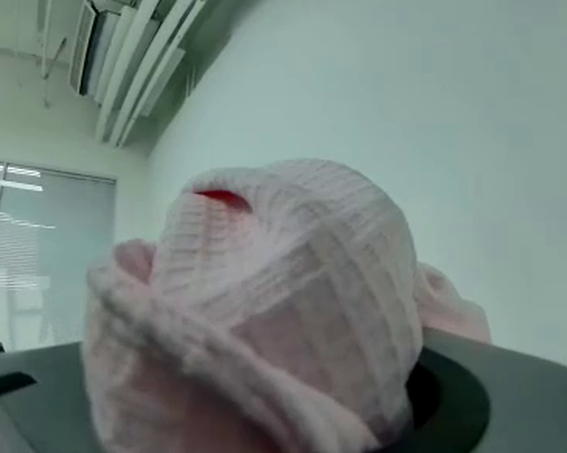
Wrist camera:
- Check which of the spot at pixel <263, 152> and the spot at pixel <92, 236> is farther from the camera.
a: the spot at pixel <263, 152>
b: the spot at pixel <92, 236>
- b: the spot at pixel <92, 236>
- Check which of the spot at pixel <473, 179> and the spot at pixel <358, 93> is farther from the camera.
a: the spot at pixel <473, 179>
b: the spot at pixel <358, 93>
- b: the spot at pixel <358, 93>
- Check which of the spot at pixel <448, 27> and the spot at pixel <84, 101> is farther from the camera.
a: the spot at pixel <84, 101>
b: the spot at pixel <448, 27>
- a: the spot at pixel <84, 101>
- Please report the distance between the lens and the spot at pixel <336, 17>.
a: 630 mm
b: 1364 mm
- a: 630 mm
